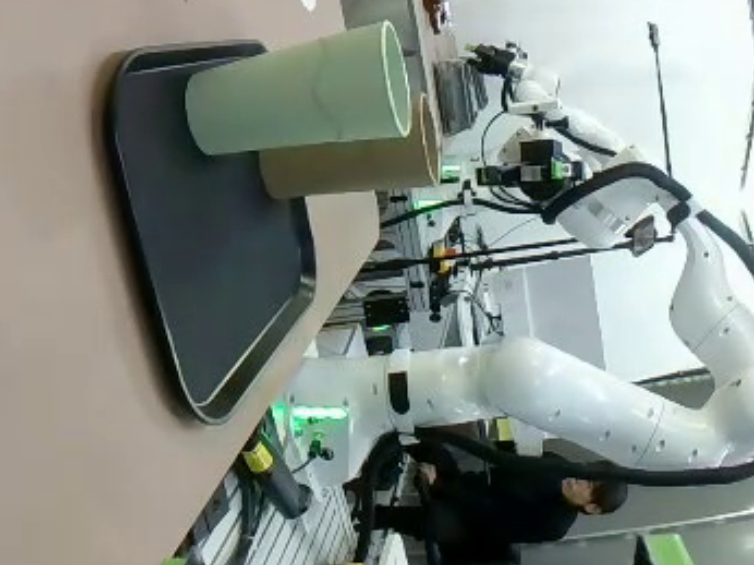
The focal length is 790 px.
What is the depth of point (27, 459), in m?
0.343
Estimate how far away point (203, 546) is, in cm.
78.0
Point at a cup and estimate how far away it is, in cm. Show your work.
Position in the image: (336, 88)
Edge pixels: (286, 49), (309, 145)
Apparent span = sqrt((309 - 286)**2 + (145 - 49)**2) = 99 px
Physical span ~ 7.2 cm
Distance = focal length * physical span / apparent span = 790 * 7.2 / 99 = 57.5 cm
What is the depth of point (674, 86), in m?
3.349
